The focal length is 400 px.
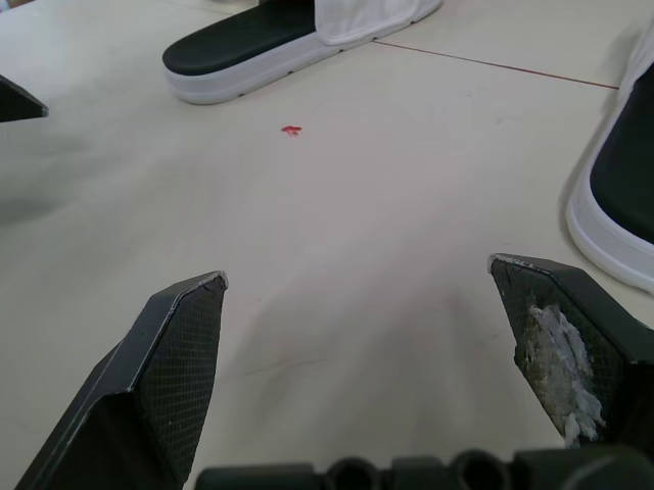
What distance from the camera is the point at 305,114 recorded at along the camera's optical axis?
25.1cm

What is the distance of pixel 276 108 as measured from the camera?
0.861 ft

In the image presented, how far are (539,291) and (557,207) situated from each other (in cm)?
11.1

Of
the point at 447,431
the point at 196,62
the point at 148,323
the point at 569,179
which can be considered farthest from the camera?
the point at 196,62

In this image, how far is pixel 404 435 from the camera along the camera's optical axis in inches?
4.60

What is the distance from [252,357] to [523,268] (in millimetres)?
97

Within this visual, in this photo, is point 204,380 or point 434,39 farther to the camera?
point 434,39

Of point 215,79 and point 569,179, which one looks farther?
point 215,79

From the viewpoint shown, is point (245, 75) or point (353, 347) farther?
point (245, 75)

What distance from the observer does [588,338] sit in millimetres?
64

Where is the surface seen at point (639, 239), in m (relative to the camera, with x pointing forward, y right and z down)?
(0.130, 0.104, -0.002)

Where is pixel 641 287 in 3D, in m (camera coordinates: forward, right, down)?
(0.134, 0.108, 0.014)

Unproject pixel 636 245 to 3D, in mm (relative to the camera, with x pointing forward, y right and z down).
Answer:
(130, 103, 0)

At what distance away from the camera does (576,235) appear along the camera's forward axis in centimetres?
15.1

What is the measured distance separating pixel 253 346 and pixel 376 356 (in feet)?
0.15

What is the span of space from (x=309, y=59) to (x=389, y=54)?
58mm

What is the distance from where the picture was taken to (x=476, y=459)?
2.11 inches

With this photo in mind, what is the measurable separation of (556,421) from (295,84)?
0.26 metres

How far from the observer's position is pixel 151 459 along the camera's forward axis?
0.209 ft

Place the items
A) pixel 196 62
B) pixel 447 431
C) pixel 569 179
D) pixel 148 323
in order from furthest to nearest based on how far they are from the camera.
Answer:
pixel 196 62 → pixel 569 179 → pixel 447 431 → pixel 148 323

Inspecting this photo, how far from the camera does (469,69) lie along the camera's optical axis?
25.1 cm

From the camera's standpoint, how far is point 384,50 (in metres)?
0.29

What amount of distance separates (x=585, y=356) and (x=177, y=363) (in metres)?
0.07
